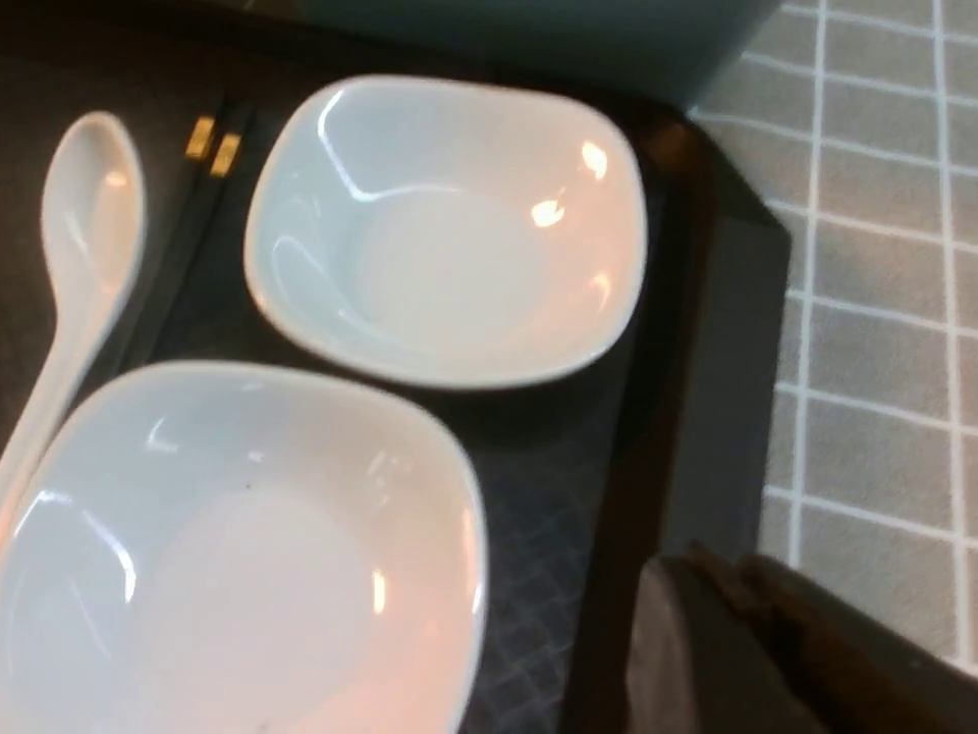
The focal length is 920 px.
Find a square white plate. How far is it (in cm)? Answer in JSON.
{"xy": [232, 571], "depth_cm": 27.5}
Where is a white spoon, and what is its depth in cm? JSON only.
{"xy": [79, 266], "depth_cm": 33.4}
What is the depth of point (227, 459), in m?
0.287
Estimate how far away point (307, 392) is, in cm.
27.9
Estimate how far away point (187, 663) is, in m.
0.260
